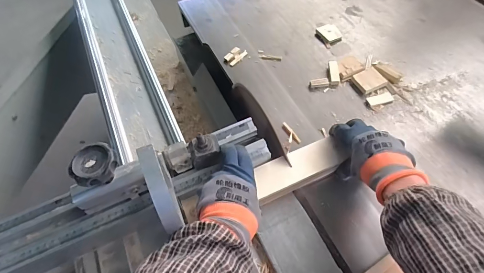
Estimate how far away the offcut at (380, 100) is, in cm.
59.7
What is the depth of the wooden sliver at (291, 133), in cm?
56.7
